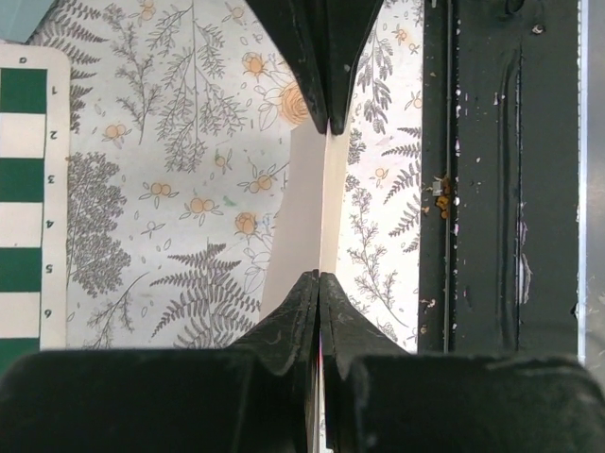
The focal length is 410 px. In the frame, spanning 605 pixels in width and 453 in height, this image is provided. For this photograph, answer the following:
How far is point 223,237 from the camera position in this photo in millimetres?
353

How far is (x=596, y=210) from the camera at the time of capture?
1.196ft

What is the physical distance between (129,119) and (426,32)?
27.8 centimetres

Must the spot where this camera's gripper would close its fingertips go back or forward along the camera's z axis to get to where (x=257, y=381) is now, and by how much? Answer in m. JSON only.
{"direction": "back", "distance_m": 0.108}

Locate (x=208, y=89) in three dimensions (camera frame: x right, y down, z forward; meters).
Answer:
(-0.081, -0.119, 0.356)

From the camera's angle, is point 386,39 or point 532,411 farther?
point 386,39

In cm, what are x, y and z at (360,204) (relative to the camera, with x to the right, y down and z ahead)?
(5.2, -2.0, 35.9)

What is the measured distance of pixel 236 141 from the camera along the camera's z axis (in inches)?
14.03

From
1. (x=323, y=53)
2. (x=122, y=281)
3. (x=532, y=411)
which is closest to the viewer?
(x=532, y=411)

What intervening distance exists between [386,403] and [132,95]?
1.237 feet

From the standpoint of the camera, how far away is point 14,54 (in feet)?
1.146

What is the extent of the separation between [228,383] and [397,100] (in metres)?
0.365

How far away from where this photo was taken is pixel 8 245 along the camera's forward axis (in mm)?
344

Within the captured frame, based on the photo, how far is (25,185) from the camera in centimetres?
34.6

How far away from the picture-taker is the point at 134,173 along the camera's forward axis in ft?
1.153

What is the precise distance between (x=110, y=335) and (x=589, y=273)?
43.3 cm

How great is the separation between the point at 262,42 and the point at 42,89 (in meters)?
0.188

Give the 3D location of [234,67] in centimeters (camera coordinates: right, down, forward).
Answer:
(-5.8, -13.9, 35.8)

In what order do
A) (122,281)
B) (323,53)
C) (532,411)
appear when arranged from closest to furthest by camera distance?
(532,411) < (323,53) < (122,281)

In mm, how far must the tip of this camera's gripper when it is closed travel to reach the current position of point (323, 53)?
78

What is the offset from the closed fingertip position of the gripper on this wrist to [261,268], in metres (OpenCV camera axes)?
(-0.041, 0.016, 0.205)

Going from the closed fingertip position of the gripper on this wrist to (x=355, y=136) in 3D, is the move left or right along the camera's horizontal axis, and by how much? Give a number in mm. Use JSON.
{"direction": "right", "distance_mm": 42}

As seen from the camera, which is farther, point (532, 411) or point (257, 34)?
point (257, 34)

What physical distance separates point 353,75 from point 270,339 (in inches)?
3.87

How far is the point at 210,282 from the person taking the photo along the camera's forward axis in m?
0.352

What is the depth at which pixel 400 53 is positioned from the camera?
0.364 meters

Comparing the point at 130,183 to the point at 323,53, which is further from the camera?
the point at 130,183
